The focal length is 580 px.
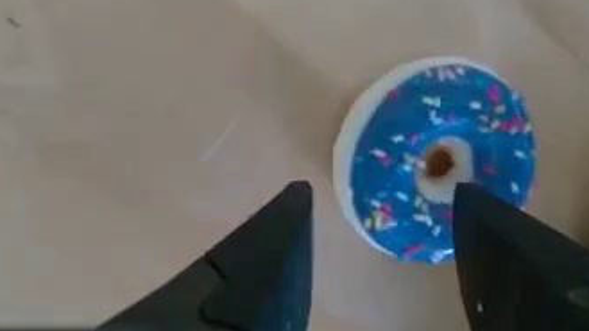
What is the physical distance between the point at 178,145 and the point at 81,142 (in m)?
0.022

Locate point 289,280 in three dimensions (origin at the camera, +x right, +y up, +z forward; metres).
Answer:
(-0.001, -0.015, 0.081)

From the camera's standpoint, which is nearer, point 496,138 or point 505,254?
point 505,254

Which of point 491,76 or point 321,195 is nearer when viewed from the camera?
point 491,76

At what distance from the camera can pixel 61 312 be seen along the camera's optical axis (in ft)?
0.499

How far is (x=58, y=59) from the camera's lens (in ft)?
0.435

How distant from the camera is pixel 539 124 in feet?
0.520

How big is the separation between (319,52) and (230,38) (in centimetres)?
2.2

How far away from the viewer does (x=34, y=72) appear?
0.133m

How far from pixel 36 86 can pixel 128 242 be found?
43 mm

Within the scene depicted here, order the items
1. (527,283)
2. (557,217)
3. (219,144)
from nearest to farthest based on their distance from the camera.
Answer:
1. (527,283)
2. (219,144)
3. (557,217)

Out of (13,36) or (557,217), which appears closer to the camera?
(13,36)

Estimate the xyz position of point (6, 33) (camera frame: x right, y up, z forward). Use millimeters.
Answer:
(-63, 29, 129)

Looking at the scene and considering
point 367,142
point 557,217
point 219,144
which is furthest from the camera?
point 557,217

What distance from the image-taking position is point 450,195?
135mm

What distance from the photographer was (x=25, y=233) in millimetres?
144

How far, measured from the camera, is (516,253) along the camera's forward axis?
0.080m

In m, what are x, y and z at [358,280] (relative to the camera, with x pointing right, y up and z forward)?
(0.018, -0.031, 0.164)

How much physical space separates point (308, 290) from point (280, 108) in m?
0.055

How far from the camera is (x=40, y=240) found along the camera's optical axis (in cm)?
14.5

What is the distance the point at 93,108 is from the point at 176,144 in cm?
2.0

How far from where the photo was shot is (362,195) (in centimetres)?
12.8
